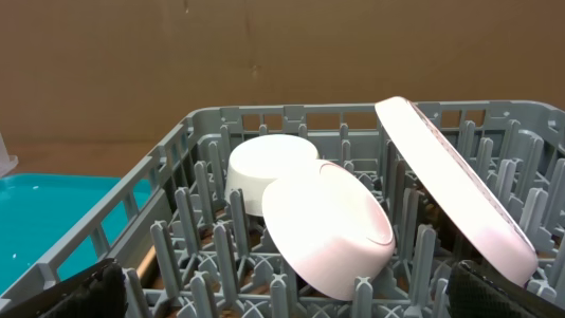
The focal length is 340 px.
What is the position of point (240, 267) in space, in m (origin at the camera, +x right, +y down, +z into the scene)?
(-0.040, 0.106, 0.336)

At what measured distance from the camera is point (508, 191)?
344 mm

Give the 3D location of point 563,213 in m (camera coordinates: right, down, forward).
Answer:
(0.307, 0.060, 0.368)

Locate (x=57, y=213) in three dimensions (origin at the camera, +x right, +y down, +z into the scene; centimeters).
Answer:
(-30.2, 7.4, 46.3)

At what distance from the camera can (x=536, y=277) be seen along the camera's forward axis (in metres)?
0.30

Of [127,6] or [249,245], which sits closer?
[249,245]

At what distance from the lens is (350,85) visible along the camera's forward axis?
578 mm

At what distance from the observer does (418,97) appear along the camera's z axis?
571 millimetres

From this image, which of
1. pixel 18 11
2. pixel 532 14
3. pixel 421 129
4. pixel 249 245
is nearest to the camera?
pixel 421 129

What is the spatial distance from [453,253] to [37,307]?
0.34 meters

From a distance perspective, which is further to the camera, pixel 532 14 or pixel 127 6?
pixel 127 6

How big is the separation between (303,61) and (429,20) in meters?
0.20

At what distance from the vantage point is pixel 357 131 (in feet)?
1.62

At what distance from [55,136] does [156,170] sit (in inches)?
18.20

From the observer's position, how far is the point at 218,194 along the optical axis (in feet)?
1.44

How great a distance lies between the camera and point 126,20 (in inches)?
22.90

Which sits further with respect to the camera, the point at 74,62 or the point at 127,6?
the point at 74,62

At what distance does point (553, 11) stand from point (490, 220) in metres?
0.47

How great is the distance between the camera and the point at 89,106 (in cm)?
66.4

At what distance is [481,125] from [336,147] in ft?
0.66

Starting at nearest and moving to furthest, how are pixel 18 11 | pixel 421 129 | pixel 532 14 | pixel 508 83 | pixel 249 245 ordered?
pixel 421 129
pixel 249 245
pixel 532 14
pixel 508 83
pixel 18 11

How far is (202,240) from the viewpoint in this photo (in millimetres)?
398

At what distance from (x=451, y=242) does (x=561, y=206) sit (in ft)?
0.45
